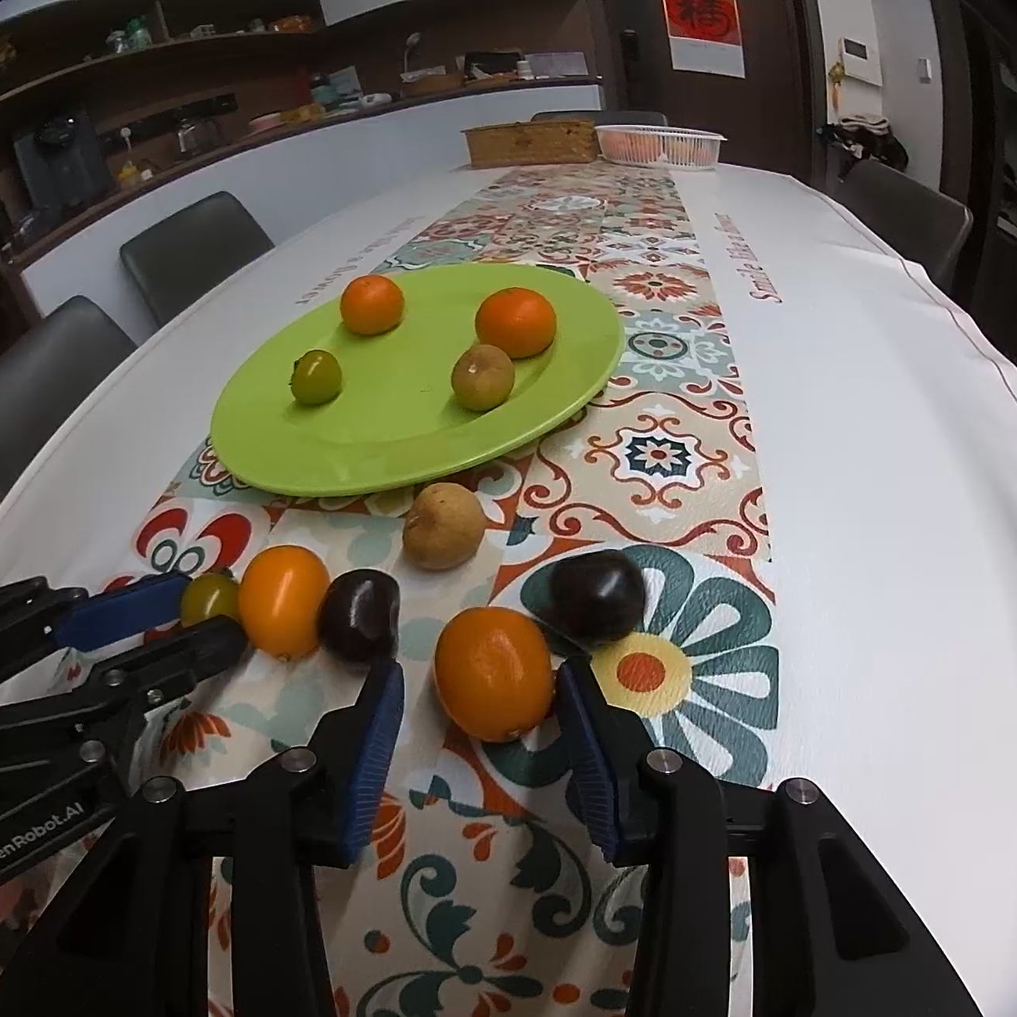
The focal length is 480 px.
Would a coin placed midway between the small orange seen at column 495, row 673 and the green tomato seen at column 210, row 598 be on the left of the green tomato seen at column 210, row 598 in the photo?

no

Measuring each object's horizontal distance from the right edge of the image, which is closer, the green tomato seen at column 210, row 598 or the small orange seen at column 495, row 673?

the small orange

